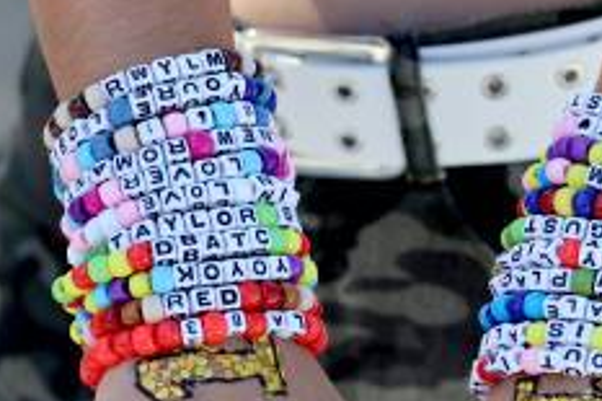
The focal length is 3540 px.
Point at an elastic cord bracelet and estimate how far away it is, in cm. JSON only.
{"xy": [200, 337], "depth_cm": 101.3}
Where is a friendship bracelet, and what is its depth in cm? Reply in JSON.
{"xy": [195, 278], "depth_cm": 101.6}
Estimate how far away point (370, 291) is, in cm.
115.3
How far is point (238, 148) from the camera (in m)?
1.030
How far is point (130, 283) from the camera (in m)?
1.025
